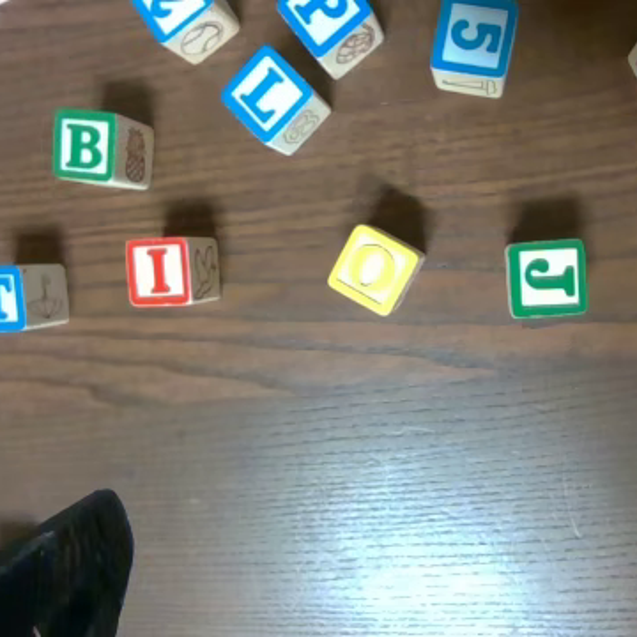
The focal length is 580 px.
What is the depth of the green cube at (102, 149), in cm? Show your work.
True size ≈ 3.1 cm
Opposite edges: (100, 184), (106, 112)
Size in pixels = √((106 - 100)² + (184 - 112)²) = 72 px
Distance from the camera = focal length × true size / size in pixels = 580 × 3.1 / 72 = 25.0 cm
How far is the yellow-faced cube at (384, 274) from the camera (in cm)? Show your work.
True size ≈ 3.1 cm
Opposite edges: (341, 253), (408, 286)
Size in pixels = √((408 - 341)² + (286 - 253)²) = 75 px
Distance from the camera = focal length × true size / size in pixels = 580 × 3.1 / 75 = 24.0 cm
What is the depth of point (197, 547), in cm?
29.9
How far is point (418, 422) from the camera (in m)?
0.275
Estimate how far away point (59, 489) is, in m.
0.306
